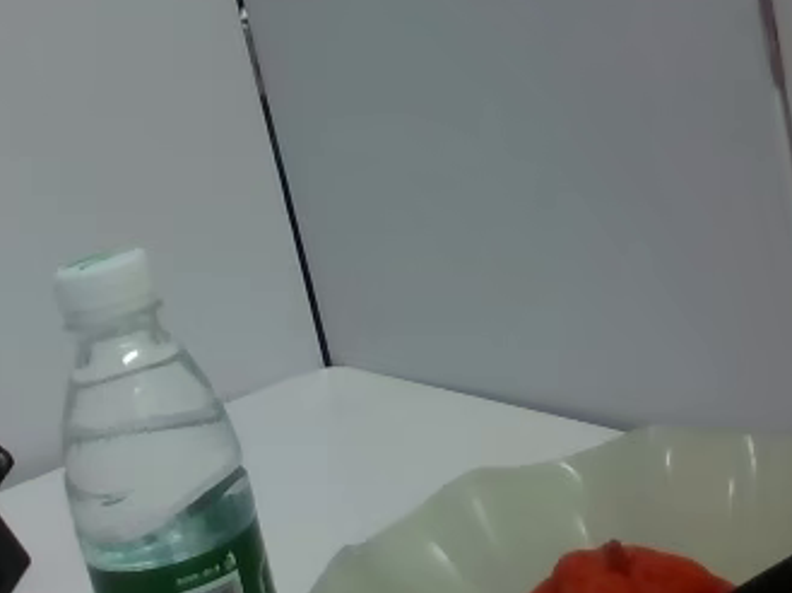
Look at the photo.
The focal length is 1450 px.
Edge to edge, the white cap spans 2.0 cm.
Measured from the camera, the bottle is 46.8 cm away.
